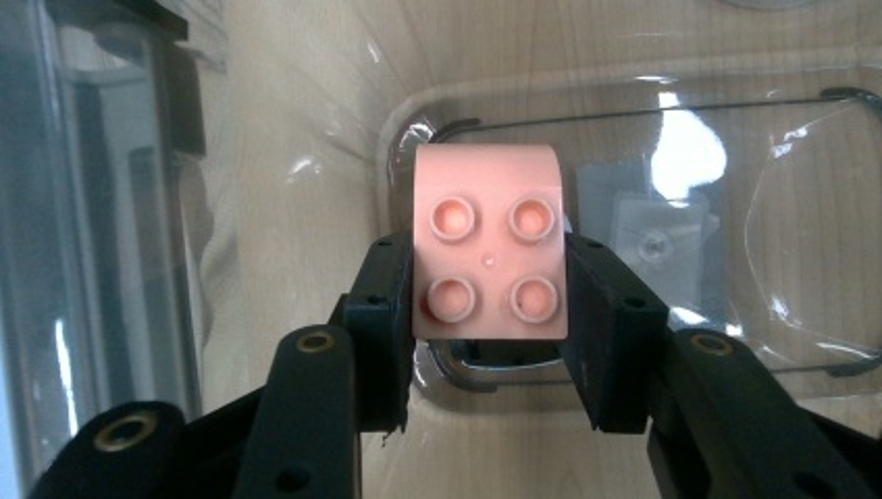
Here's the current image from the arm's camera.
width check, the pink studded brick at pixel (x=489, y=244) vs 20 millimetres: is it wider
a: Yes
b: No
a
Tell me the distance from the camera to the pink studded brick at pixel (x=489, y=244).
a: 152 millimetres
b: 106 millimetres
b
